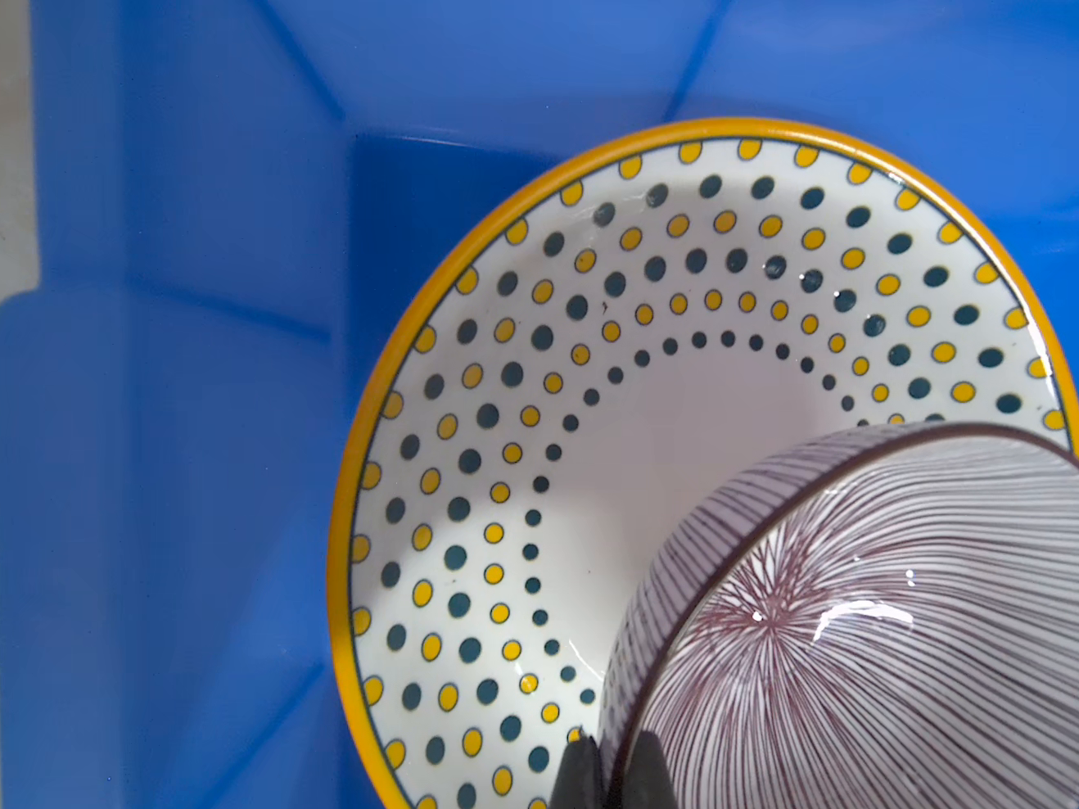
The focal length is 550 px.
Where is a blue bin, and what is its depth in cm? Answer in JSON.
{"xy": [232, 354], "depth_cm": 11.2}
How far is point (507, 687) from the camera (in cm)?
15.5
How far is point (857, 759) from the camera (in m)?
0.140
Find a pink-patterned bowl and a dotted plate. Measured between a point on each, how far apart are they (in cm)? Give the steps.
Pink-patterned bowl: pixel (876, 655), depth ≈ 14.3 cm
Dotted plate: pixel (734, 290), depth ≈ 15.9 cm
Gap in the image plane ≈ 9.9 cm
Depth gap = 15.9 − 14.3 = 1.6 cm
Total distance = √(gap in the image plane² + depth gap²) = √(9.9² + 1.6²) = 10.0 cm
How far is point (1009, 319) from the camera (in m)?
0.153
